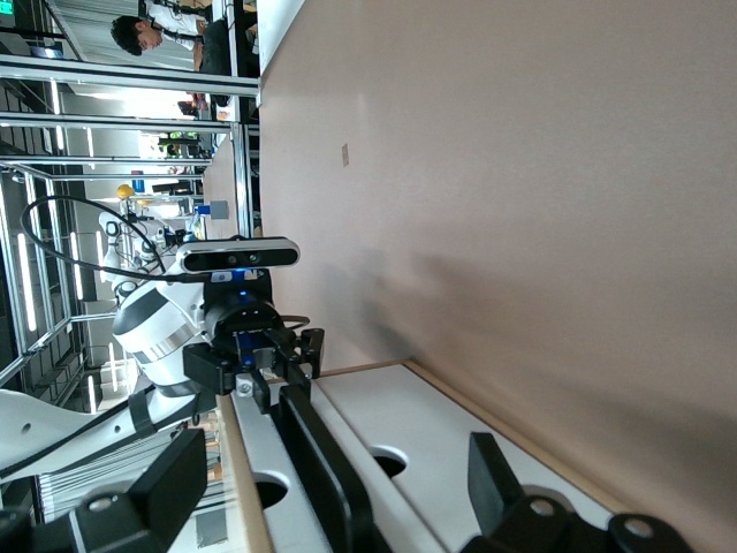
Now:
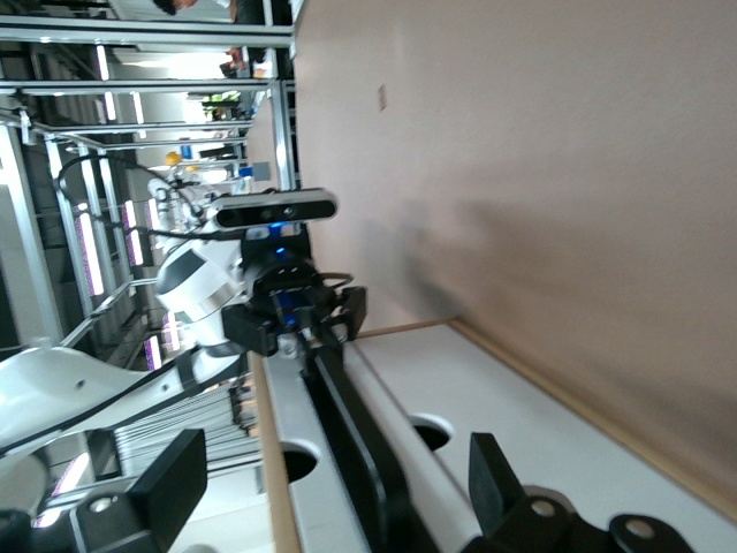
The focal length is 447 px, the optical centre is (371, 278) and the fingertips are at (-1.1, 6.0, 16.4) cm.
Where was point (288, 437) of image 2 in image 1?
[259, 468]
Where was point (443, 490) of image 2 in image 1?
[402, 512]
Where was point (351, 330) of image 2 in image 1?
[316, 369]
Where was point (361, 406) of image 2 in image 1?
[328, 436]
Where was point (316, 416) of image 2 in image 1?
[284, 449]
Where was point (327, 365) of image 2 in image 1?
[294, 401]
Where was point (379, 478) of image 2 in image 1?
[345, 499]
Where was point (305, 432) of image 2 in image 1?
[275, 463]
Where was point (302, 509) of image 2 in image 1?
[276, 531]
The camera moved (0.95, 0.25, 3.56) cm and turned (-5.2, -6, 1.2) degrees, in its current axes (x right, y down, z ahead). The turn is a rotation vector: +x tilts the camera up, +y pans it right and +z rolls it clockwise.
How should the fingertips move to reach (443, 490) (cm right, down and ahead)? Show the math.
In image 1: (402, 512)
Lens distortion: small
With the camera's turn undone = (402, 512) rotated by (5.2, 6, -1.2) degrees = (452, 464)
Shift in y = 464 − 490 = -26 px
Pixels from centre = 464 − 278 = 186 px
Depth = (focal length × move down − pixels from centre × move ahead) / shift = (447 × 0.25 − 186 × 3.56) / (-26) = (111.75 − 662.16) / (-26) = -550.41 / (-26) = 21.2 cm
Right of the camera = (x − centre x) × depth / focal length = (443 − 371) × 21.2 / 447 = 3.4 cm
Down from the camera = (y − centre y) × depth / focal length = (490 − 278) × 21.2 / 447 = 10.1 cm
Offset = (right, down, depth) − fingertips = (3.4, 10.1, 21.2) − (-1.1, 6.0, 16.4) = (4.5, 4.1, 4.8) cm
Would the fingertips close on that exact spot? no
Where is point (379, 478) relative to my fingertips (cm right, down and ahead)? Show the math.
In image 1: (345, 499)
Lens distortion: small
With the camera's turn undone = (345, 499) rotated by (5.2, 6, -1.2) degrees = (396, 451)
Shift in y = 451 − 478 = -27 px
Pixels from centre = 451 − 278 = 173 px
Depth = (focal length × move down − pixels from centre × move ahead) / shift = (447 × 0.25 − 173 × 3.56) / (-27) = (111.75 − 615.88) / (-27) = -504.13 / (-27) = 18.7 cm
Right of the camera = (x − centre x) × depth / focal length = (379 − 371) × 18.7 / 447 = 0.3 cm
Down from the camera = (y − centre y) × depth / focal length = (478 − 278) × 18.7 / 447 = 8.4 cm
Offset = (right, down, depth) − fingertips = (0.3, 8.4, 18.7) − (-1.1, 6.0, 16.4) = (1.4, 2.4, 2.3) cm
Would the fingertips close on that exact spot? no
